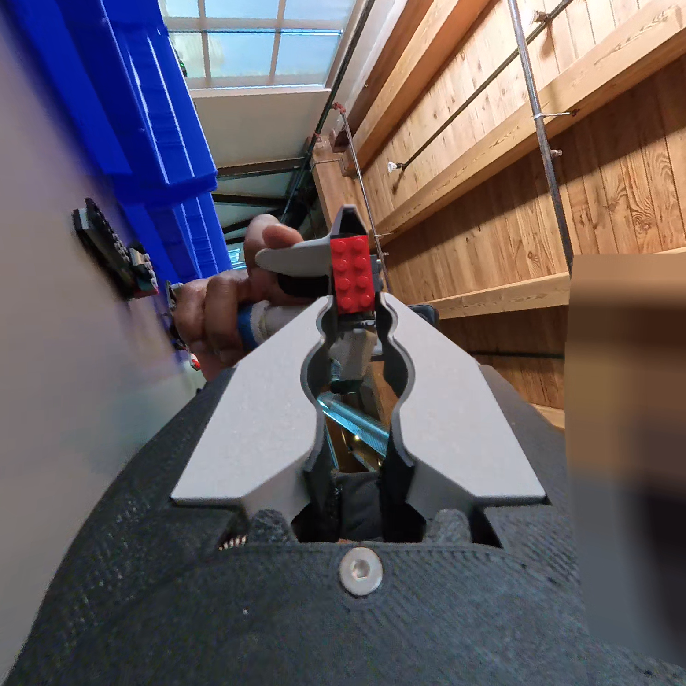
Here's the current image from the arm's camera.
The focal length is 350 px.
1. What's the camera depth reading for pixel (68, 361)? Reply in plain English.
The camera is separated from pixel (68, 361) by 16.6 centimeters.
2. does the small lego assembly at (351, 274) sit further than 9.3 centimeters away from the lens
yep
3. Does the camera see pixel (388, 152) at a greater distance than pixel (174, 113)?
yep
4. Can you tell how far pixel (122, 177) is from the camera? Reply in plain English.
The distance from the camera to pixel (122, 177) is 38.2 centimeters.
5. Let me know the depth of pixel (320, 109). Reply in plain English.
Along the camera's viewing axis, pixel (320, 109) is 464.2 centimeters out.
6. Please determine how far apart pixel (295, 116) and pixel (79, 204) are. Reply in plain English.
The 3D distance between pixel (295, 116) and pixel (79, 204) comes to 530.1 centimeters.
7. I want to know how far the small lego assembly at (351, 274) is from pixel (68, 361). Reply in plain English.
A string stretched from the small lego assembly at (351, 274) to pixel (68, 361) would measure 13.4 centimeters.
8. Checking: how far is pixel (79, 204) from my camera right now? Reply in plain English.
Judging by eye, pixel (79, 204) is 25.1 centimeters from the camera.
